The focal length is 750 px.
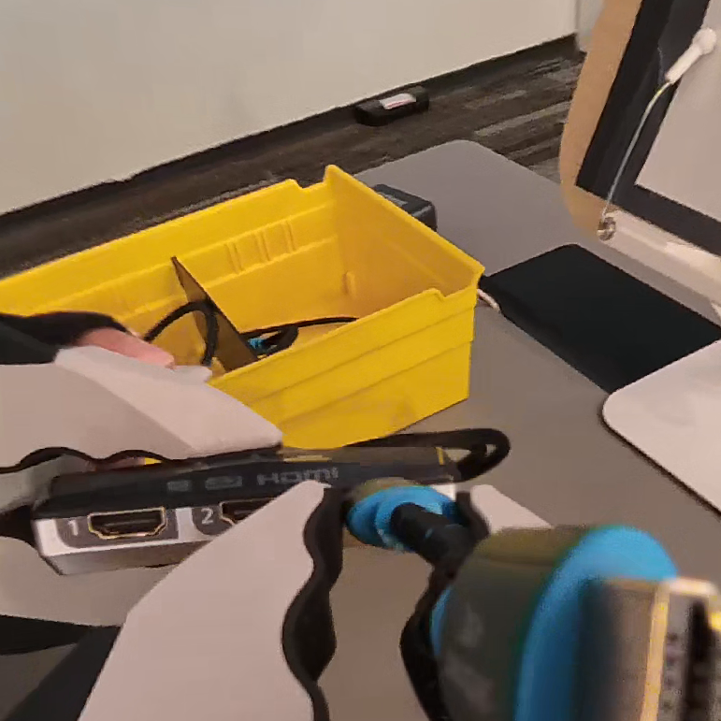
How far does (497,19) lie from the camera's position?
3.445m

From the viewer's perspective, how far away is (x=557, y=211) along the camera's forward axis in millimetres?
759

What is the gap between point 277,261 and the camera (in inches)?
25.27

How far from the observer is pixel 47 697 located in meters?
0.080

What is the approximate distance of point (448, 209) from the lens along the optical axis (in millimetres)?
795

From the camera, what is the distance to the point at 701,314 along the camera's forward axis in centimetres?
58.5

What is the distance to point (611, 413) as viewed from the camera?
0.501m
